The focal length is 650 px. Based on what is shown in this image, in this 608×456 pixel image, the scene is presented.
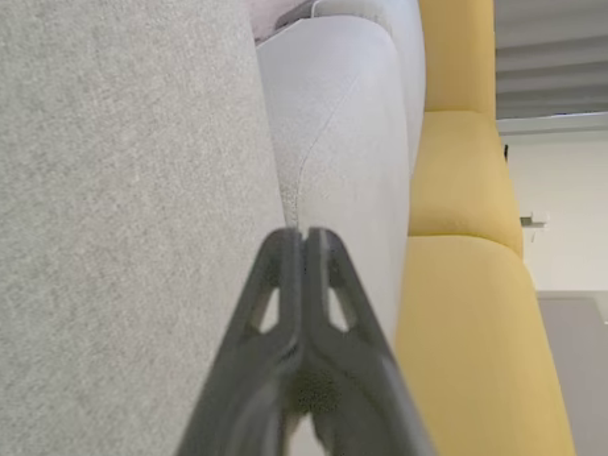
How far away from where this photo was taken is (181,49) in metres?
0.25

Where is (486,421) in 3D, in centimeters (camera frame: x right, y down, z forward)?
(30.9, 32.8, 111.4)

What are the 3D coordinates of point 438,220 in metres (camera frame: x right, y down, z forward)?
(0.382, -0.023, 1.844)

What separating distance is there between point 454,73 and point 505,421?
1949 millimetres

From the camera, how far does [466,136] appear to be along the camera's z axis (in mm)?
2464

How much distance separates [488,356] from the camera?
128.1cm

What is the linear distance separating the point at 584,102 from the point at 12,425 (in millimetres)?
3885

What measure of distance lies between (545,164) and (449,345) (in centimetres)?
194.0

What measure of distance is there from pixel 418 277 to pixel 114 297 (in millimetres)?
1428

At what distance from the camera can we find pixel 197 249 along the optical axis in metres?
0.26

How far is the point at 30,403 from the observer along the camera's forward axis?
6.31 inches

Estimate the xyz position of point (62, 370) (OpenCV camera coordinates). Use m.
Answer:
(-0.064, 0.038, 0.172)

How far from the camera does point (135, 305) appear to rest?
20.8 cm

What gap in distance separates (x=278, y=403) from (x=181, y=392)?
0.17 metres

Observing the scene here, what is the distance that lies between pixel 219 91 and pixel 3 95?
14.7cm

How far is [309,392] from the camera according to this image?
0.251 feet

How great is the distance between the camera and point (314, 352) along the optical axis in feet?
0.25

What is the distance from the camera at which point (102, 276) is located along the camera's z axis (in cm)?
19.1
